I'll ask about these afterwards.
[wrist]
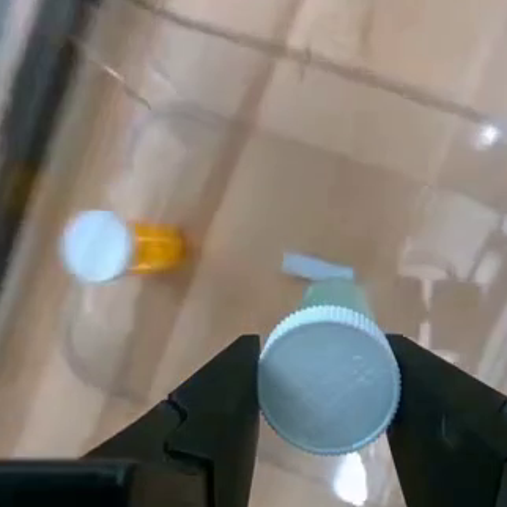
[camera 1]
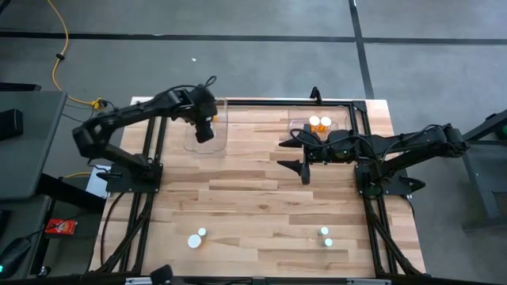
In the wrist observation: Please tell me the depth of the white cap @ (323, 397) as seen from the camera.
8.7 cm
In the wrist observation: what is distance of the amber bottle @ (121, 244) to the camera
18.0 cm
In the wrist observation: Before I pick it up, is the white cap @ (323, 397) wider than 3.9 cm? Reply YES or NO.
NO
